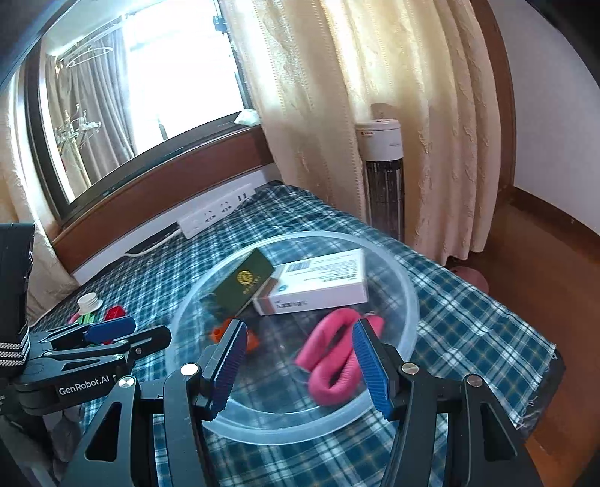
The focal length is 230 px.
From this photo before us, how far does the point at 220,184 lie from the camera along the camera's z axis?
0.54 metres

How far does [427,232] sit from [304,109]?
0.72 m

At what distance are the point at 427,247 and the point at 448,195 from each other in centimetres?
27.0

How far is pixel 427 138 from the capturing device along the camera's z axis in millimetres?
581

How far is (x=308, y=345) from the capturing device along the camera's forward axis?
0.534 ft

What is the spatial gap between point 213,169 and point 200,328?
431 millimetres

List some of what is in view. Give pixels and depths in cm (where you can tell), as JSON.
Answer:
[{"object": "white box", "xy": [319, 284], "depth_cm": 19.1}, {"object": "orange brick", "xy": [253, 339], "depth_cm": 20.1}, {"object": "dark green box", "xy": [242, 281], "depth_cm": 20.1}, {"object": "clear round tray", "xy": [406, 292]}]

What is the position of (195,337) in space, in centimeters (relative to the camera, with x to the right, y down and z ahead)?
(-11.5, 8.0, 22.2)

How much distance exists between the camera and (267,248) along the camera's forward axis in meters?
0.27

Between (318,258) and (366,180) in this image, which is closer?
(318,258)

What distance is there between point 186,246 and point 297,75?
1.440 ft

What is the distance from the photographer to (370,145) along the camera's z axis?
477mm

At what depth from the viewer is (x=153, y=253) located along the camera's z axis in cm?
44.0

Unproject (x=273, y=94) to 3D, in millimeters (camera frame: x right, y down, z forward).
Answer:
(-67, -408, 446)

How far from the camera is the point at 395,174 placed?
530 mm

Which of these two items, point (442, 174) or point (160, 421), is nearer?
point (160, 421)

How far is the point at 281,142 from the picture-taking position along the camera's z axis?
19.87 inches

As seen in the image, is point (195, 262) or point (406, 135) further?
point (406, 135)
